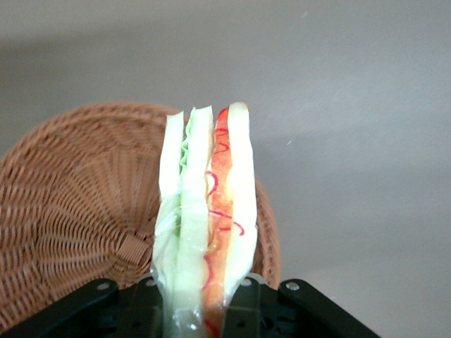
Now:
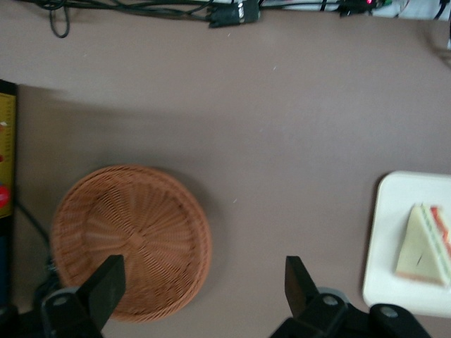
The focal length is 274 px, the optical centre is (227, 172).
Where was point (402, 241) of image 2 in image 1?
out of view
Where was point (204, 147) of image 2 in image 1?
[215, 64]
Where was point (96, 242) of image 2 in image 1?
[61, 274]
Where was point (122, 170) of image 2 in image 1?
[76, 118]
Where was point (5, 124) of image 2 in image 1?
out of view
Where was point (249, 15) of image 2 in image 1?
out of view
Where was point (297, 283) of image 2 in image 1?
on the gripper
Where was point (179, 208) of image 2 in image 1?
hidden
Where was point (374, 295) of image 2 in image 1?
out of view
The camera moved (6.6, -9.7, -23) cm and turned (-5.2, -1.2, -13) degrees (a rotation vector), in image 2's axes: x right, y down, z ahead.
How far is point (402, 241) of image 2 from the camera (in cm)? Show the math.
Same point in image 1: out of view, so can't triangulate
Depth by eye ≈ 51.5 cm
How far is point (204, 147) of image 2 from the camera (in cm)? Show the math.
Same point in image 1: (215, 64)
Lens distortion: small
With the camera's turn undone = (215, 64) rotated by (5.2, 1.2, 13) degrees = (249, 35)
Disparity in y = 35 - 147 = -112 px
Pixels from centre = 35 - 172 = -137 px
Depth = (focal length · move down - pixels from centre · move ahead) / disparity = (274 · (-9.7) - (-137) · (-23)) / (-112) = (-2657.8 - 3151) / (-112) = -5808.8 / (-112) = 51.9 cm
